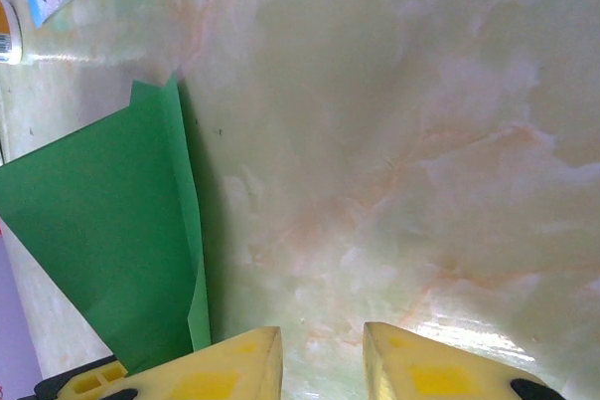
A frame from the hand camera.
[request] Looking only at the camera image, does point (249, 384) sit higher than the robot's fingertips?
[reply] no
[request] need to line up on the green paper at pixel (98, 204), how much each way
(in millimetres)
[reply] left: 92 millimetres; up: 0 millimetres
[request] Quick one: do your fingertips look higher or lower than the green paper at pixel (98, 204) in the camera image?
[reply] lower
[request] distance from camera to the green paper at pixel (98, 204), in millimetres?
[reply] roughly 160 millimetres
